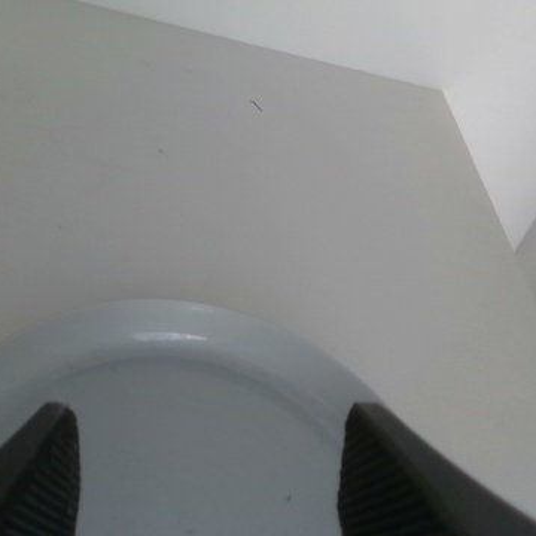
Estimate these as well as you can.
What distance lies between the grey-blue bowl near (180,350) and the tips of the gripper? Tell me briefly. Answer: 17.4 centimeters.
